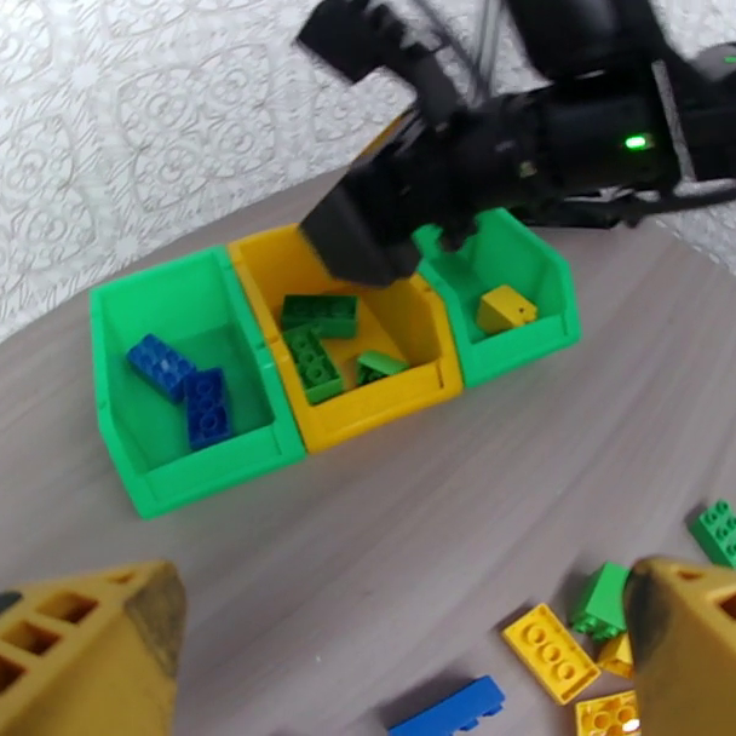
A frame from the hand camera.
In image terms, to be aligned with the gripper, the yellow brick near (507,310) must travel to the left.
The position of the yellow bin near (401,317), relative to the yellow brick near (507,310) in the camera's left/right, up/down and forward/back directions, is 8.9 cm to the left, 0.8 cm down and 1.6 cm back.
